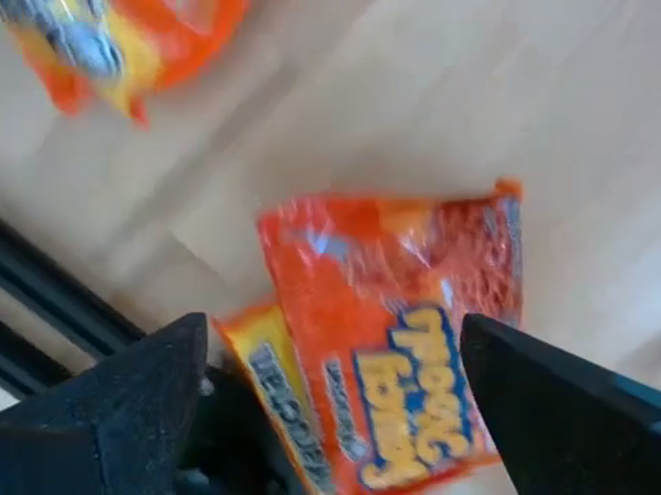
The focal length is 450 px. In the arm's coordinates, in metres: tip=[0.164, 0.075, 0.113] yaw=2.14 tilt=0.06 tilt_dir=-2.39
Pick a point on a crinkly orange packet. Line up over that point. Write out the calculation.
Crinkly orange packet: at (386, 266)
Spot straight below the gripper: (318, 248)
Gap right in the picture ≈ 0.027 m
Gap up in the picture ≈ -0.006 m
Picture right, in the arm's axes = (cos(yaw), sin(yaw)) = (cos(2.14), sin(2.14)) = (-0.539, 0.842)
Picture up, in the arm's axes = (-sin(yaw), cos(yaw)) = (-0.842, -0.539)
Move = gap right × picture right + gap up × picture up = 0.027 × (-0.539, 0.842) + (-0.006) × (-0.842, -0.539) = (-0.010, 0.026) m
New position = tip + move = (0.164, 0.075) + (-0.010, 0.026) = (0.154, 0.101) m
Distance to move = √((-0.010)² + 0.026²) = 0.028 m
Lined up already (within 0.02 m)? 0.028 ≥ 0.02, so no
